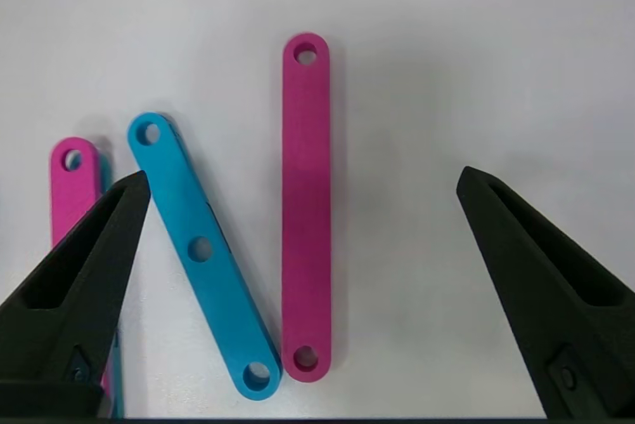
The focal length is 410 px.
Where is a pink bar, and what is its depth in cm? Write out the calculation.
Position in the image: (307, 77)
Edges: (306, 33), (306, 381)
Span in pixels = 381 - 33 = 348 px
Actual span ≈ 12.8 cm
Depth = focal length * actual span / span in pixels = 410 * 12.8 / 348 = 15.1 cm
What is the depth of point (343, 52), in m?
0.163
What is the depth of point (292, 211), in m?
0.151
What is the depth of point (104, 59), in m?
0.179
